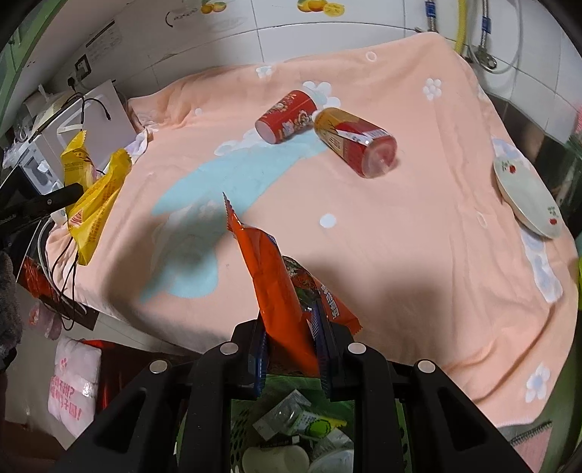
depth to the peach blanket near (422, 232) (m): 0.248
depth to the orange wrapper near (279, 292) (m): 0.093
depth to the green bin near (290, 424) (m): 0.262
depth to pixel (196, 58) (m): 0.434
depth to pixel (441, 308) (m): 0.189
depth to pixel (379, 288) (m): 0.217
